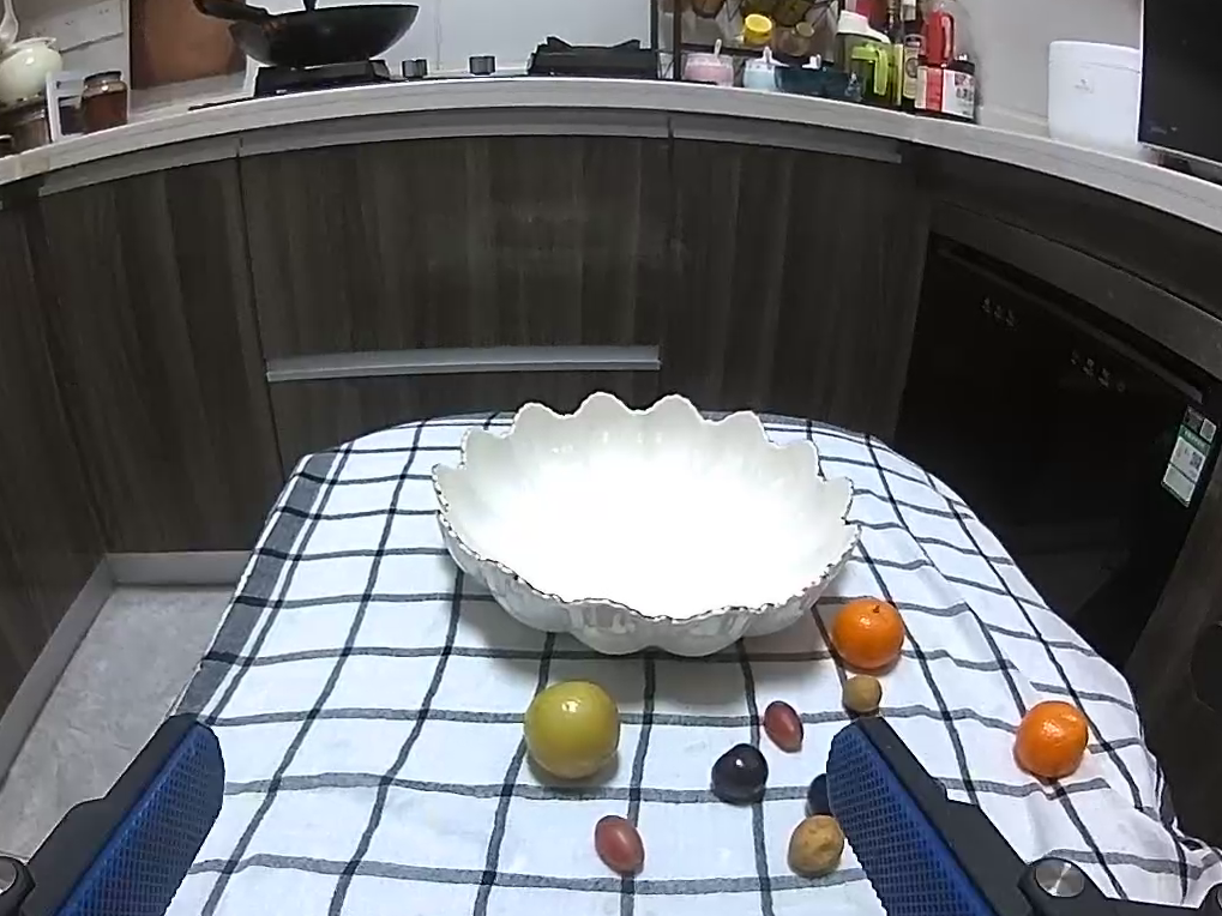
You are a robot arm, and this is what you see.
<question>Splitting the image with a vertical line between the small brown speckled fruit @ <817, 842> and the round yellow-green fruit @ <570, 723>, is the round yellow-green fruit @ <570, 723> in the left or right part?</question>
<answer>left</answer>
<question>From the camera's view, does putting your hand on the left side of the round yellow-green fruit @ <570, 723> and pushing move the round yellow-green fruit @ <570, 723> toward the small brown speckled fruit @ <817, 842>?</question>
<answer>yes</answer>
